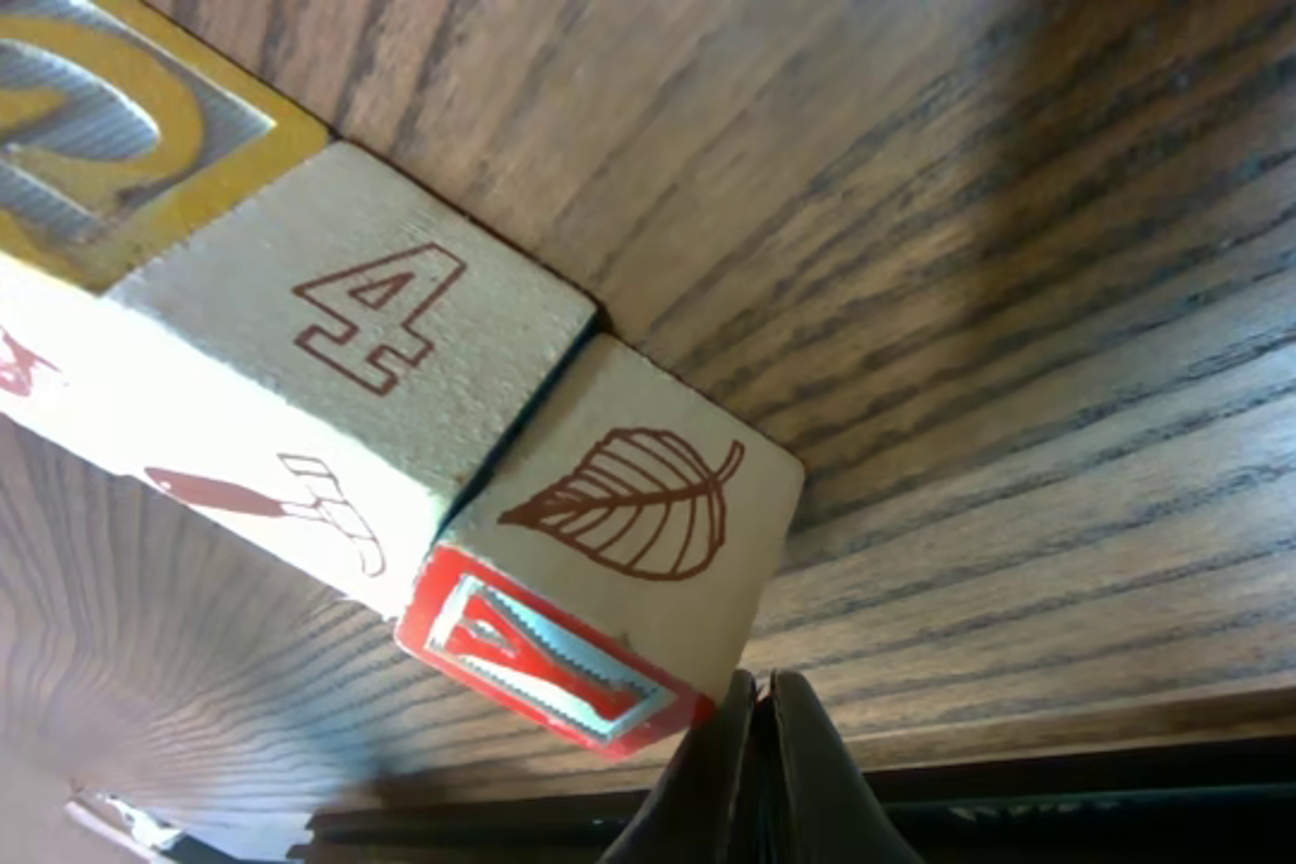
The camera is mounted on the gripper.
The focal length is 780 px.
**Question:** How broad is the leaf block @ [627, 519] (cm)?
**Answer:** About 2.8 centimeters.

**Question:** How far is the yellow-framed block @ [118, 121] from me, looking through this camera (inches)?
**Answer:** The depth is 2.6 inches.

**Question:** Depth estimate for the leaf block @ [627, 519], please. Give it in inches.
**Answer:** The leaf block @ [627, 519] sits about 2.9 inches away.

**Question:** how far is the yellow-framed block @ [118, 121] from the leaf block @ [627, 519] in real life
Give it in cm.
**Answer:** Roughly 5.6 centimeters in a straight line.

